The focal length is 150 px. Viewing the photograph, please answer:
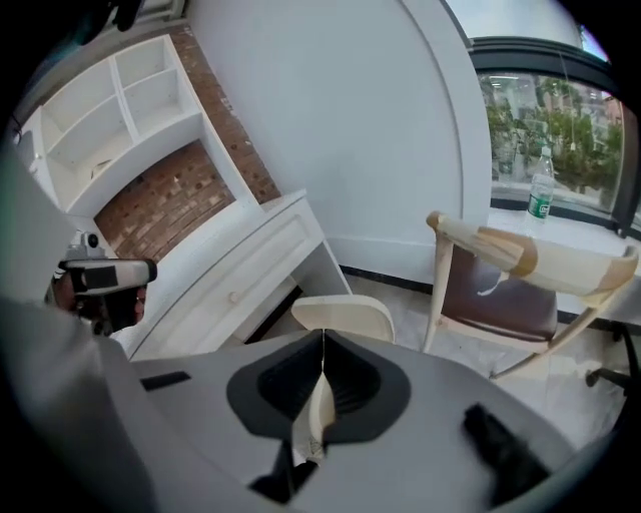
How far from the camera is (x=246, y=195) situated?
2.090ft

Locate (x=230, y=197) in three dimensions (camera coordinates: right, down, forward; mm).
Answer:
(-577, -364, 821)

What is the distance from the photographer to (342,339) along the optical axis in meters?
0.09

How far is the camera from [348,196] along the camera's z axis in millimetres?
715

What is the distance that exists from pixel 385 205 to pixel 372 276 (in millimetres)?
511

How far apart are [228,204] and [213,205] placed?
92 millimetres

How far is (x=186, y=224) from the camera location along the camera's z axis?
66.9cm

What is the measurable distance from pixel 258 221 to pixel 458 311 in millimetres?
530

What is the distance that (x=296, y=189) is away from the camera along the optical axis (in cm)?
91.0

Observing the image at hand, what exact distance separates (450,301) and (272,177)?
3.839 feet

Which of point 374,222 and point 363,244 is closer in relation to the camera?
point 374,222

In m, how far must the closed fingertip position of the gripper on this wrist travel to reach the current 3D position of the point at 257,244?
0.28

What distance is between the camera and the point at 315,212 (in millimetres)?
945

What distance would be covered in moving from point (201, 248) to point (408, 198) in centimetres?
85.2

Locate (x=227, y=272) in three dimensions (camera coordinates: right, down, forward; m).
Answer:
(-0.207, 0.034, 0.293)

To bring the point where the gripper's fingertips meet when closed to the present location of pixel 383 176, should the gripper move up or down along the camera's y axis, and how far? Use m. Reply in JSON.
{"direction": "up", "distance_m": 0.368}

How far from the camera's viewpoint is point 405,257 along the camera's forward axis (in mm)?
713

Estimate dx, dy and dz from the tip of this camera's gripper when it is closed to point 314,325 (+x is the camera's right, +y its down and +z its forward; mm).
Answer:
(-10, 82, 174)

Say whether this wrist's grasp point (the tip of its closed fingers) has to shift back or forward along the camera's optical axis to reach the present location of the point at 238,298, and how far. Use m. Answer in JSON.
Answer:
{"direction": "forward", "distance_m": 0.210}

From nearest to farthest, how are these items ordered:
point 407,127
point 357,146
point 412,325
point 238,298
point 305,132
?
point 238,298
point 407,127
point 357,146
point 305,132
point 412,325

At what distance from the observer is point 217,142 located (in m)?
0.47

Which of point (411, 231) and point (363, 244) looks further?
point (363, 244)

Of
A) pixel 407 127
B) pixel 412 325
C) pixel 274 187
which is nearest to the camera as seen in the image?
pixel 407 127

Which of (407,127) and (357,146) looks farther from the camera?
(357,146)

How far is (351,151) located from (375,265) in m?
0.64

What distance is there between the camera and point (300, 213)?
40.2cm

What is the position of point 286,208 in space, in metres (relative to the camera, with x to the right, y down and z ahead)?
(-0.094, -0.122, 0.372)
